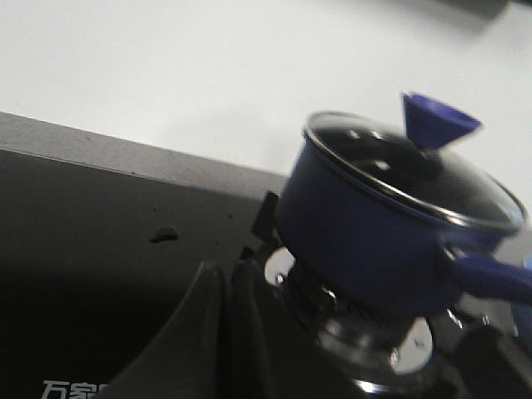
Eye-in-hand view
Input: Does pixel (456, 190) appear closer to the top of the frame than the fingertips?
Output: Yes
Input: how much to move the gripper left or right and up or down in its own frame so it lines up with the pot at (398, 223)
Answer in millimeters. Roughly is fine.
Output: Right: 107 mm, then down: 66 mm
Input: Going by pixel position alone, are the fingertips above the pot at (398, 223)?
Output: No
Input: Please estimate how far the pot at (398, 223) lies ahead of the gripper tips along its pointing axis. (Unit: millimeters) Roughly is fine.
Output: About 161 mm
